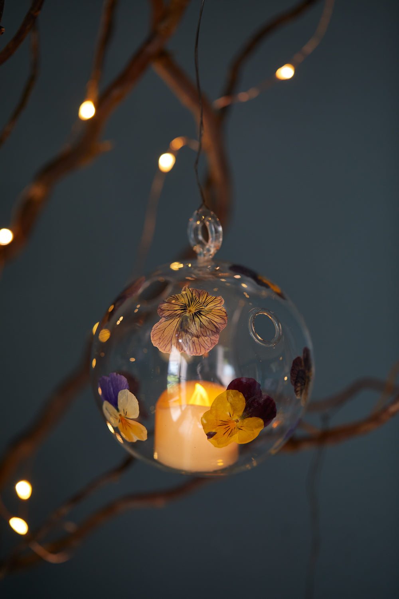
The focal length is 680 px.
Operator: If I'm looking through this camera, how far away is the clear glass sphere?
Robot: 11.4 inches
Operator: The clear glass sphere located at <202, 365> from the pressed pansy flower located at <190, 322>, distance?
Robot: 0.8 inches
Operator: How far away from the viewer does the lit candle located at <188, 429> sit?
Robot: 11.6 inches
